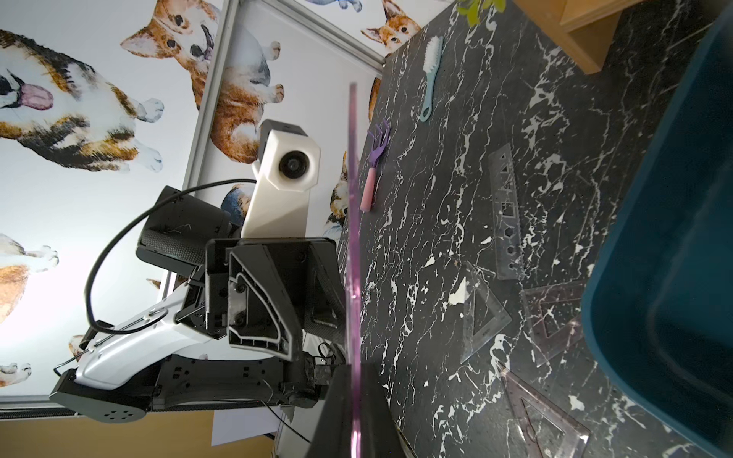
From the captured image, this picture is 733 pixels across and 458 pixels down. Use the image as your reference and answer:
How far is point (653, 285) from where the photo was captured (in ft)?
0.61

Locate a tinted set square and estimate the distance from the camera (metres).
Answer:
[515,396], 0.261 metres

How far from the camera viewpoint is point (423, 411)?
0.36 metres

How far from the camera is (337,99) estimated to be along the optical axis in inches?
30.75

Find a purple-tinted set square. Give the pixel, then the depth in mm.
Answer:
[533, 313], 263 mm

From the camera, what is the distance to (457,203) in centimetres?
38.7

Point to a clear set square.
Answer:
[470,317]

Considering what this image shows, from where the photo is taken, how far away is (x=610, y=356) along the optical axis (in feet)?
0.54

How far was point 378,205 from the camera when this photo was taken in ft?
2.00

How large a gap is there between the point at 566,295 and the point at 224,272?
30.6 cm

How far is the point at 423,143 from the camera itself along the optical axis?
50.1 centimetres

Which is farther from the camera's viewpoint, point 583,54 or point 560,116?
point 560,116

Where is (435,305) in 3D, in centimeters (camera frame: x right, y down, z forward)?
(11.9, 10.3, 38.2)

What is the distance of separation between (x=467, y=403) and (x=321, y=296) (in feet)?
0.78

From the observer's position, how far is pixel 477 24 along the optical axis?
0.43 metres

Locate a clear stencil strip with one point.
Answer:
(506, 221)

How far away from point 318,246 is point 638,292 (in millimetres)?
240

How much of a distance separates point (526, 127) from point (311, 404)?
589 mm

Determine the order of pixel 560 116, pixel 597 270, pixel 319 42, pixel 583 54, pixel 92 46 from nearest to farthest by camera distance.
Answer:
pixel 597 270, pixel 583 54, pixel 560 116, pixel 92 46, pixel 319 42

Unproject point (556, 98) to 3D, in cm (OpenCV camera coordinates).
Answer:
(22.6, -14.1, 28.9)

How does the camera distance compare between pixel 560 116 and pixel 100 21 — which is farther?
pixel 100 21
